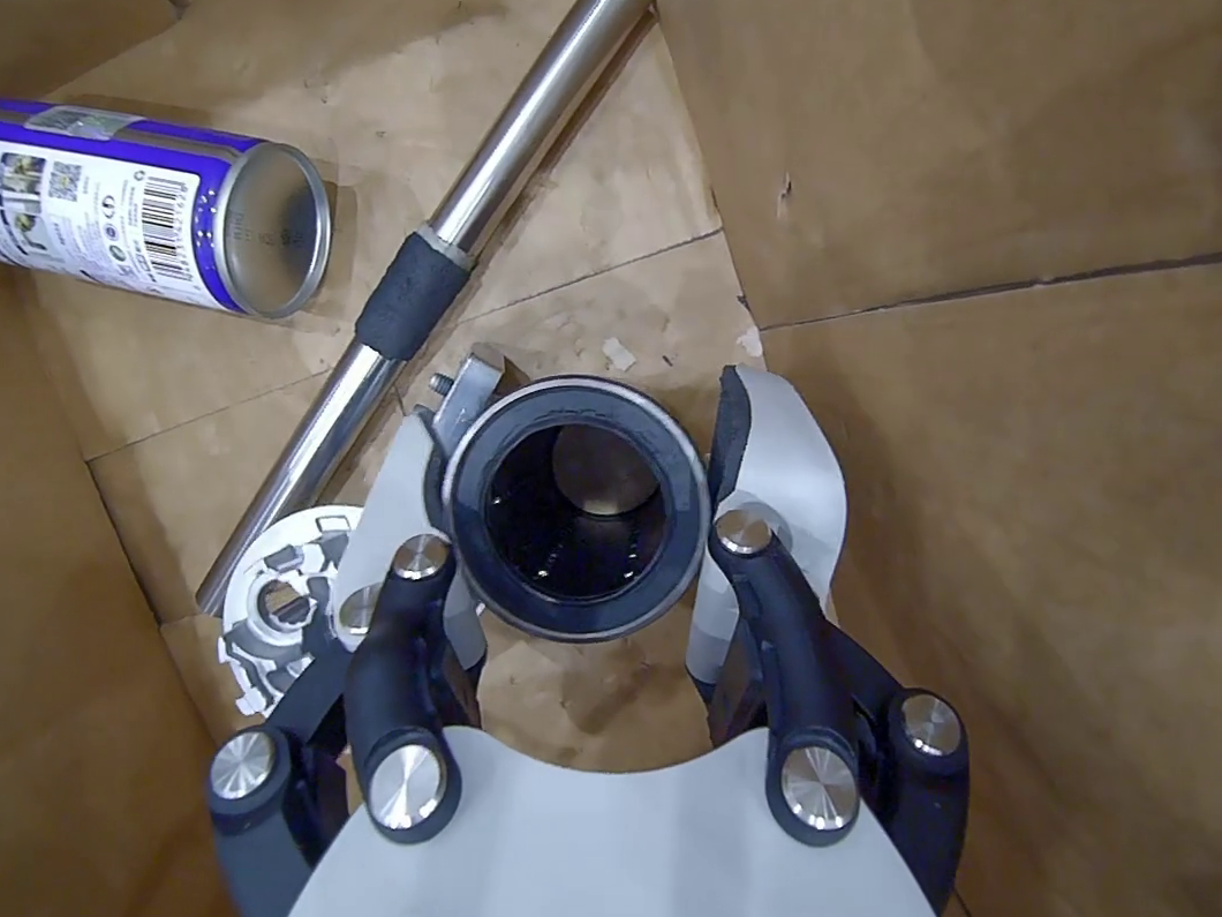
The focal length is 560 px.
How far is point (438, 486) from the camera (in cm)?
10.9
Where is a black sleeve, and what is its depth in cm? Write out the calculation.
Pixel: (572, 613)
Endpoints: (531, 385), (628, 633)
Size in the image = √((628 - 531)² + (633 - 385)²) = 266 px
Real size ≈ 5.2 cm
Distance from the camera = focal length · real size / size in the image = 560 · 5.2 / 266 = 10.9 cm
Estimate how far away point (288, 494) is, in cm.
16.2
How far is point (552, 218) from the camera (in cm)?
16.3
